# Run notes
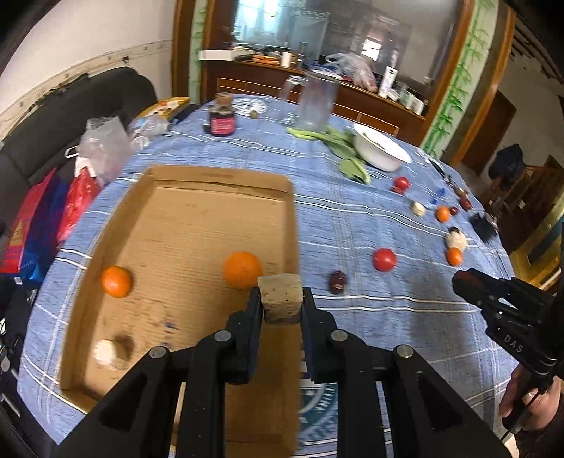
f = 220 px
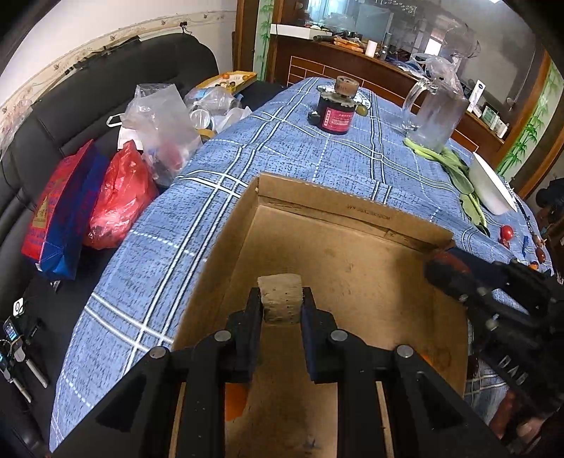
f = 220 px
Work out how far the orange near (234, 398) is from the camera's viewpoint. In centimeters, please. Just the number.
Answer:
9.7
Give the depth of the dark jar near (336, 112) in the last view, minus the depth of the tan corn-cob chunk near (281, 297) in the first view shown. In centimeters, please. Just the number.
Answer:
16.5
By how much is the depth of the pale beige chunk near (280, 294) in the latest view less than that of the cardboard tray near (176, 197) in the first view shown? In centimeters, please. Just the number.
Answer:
16.7
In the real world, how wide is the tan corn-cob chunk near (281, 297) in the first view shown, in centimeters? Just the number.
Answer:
2.0
